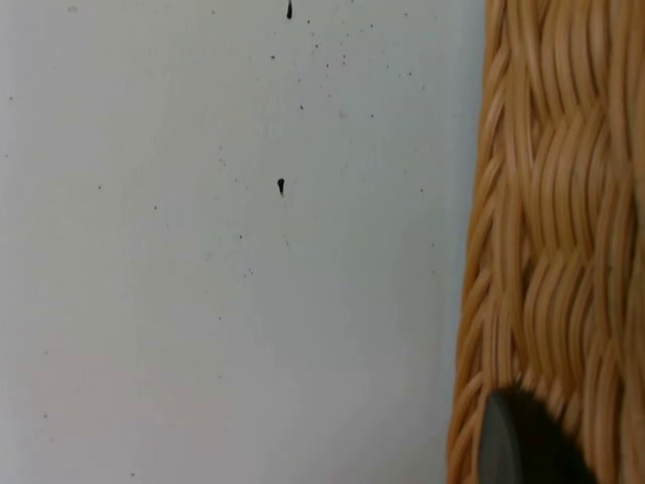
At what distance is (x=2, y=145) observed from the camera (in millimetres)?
155

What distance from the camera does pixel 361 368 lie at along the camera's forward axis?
0.207 metres

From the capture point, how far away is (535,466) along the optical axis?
8.6cm

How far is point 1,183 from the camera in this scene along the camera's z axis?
0.155 metres

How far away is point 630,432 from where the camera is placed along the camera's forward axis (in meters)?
0.105
